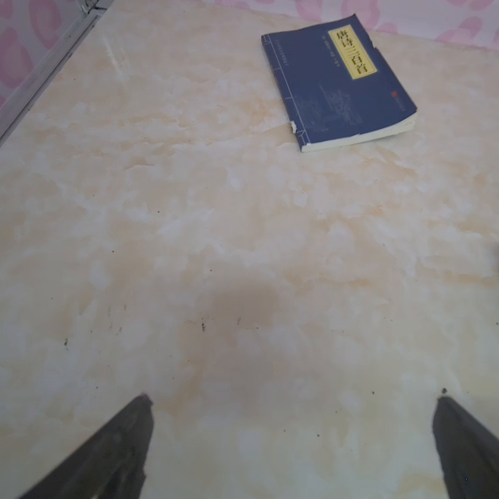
### Suppose you stand behind the camera facing the same way. Which shoulder, right or left, is the dark blue book closer to?
right

### Someone who gets it wrong says the dark blue book is on which side of the gripper in the camera view, left or right?
left

